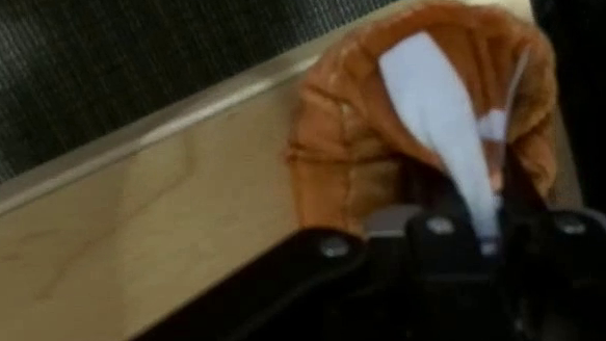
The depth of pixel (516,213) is 145 mm.
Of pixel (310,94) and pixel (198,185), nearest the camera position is pixel (310,94).
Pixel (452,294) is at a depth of 102 mm.
